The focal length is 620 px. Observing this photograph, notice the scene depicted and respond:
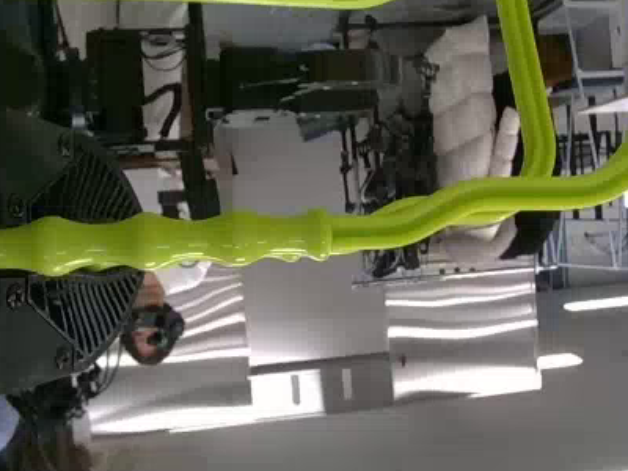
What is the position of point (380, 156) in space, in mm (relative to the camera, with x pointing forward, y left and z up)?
(3505, -380, 448)

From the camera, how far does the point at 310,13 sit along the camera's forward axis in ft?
11.27

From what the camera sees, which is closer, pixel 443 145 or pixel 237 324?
pixel 443 145

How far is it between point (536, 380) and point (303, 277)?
5.632 feet

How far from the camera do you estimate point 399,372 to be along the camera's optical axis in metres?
4.02

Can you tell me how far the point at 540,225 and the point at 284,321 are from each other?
1726mm

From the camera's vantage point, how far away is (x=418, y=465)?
143.31 inches

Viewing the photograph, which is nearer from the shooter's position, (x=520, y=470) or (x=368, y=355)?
(x=520, y=470)

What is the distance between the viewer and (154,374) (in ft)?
13.22

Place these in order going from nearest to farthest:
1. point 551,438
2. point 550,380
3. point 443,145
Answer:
point 443,145 → point 551,438 → point 550,380

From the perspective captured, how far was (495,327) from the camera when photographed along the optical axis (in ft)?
13.19

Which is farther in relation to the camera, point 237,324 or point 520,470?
point 237,324

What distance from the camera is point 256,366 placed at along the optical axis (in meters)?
4.07

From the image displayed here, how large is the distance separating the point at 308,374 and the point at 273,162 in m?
1.66

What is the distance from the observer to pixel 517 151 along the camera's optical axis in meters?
3.41

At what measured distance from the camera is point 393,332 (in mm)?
3978

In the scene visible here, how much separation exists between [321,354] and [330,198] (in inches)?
45.64

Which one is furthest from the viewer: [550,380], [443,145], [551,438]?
[550,380]

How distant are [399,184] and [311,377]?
4.700 ft

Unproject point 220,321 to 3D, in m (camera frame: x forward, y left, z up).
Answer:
(3.989, 0.599, -0.554)

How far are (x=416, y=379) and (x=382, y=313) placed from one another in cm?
48.9

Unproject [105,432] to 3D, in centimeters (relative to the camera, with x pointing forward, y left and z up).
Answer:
(409.7, 138.1, -131.3)

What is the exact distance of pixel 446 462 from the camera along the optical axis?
12.011 ft
